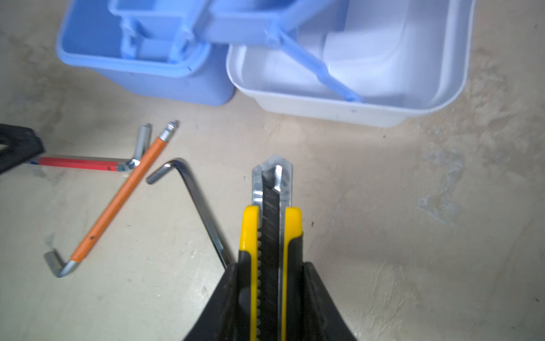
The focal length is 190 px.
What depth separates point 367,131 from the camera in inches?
6.96

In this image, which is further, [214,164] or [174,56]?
[214,164]

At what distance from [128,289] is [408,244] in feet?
0.894

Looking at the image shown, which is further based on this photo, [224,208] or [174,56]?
[224,208]

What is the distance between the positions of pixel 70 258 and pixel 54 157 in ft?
0.403

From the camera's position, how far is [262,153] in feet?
0.636

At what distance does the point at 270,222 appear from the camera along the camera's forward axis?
95 millimetres

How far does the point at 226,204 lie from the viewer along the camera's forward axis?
0.635 ft

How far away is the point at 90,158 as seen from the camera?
0.791 ft

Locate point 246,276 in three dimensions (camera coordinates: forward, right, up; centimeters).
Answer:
(8.4, -1.0, -4.5)

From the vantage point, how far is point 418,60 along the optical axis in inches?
6.17

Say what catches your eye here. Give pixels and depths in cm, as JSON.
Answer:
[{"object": "yellow utility knife", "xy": [249, 233], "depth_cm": 8.9}]

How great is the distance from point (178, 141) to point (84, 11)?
147mm

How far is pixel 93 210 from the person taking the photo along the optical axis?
0.746ft

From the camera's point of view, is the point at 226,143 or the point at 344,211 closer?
the point at 344,211

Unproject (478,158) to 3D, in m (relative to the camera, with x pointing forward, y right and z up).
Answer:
(0.155, 0.169, 0.007)

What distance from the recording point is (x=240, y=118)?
0.206m

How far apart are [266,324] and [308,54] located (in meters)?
0.132
